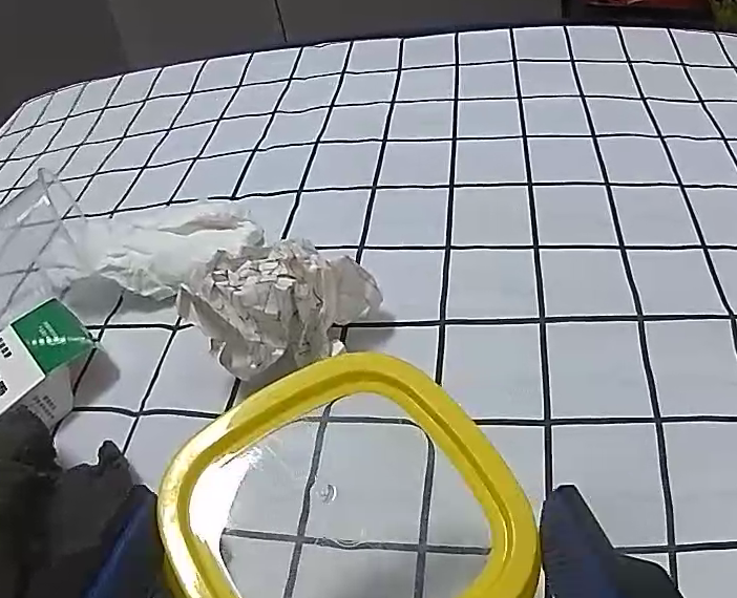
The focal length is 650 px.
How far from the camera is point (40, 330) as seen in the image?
25.6cm

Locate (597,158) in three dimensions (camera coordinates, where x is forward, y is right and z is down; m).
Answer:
(0.322, 0.121, -0.076)

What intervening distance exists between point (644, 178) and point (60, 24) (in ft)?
3.592

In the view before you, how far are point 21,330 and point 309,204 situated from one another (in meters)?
0.155

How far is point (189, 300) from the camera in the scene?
0.715ft

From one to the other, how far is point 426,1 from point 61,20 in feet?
2.223

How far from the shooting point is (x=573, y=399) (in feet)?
0.716

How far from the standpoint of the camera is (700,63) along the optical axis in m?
0.383

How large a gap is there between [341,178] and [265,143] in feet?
0.236

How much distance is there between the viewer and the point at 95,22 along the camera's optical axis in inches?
44.35

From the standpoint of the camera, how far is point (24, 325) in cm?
26.0

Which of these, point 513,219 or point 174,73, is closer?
point 513,219

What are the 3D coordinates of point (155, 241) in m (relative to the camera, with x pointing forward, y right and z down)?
(0.288, -0.098, -0.028)

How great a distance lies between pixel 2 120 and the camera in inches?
35.07

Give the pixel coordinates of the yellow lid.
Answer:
(348, 545)

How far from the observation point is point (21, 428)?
0.208 meters

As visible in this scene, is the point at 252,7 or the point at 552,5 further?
the point at 252,7

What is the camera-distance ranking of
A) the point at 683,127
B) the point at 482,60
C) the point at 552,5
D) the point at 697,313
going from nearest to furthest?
the point at 697,313 < the point at 683,127 < the point at 482,60 < the point at 552,5
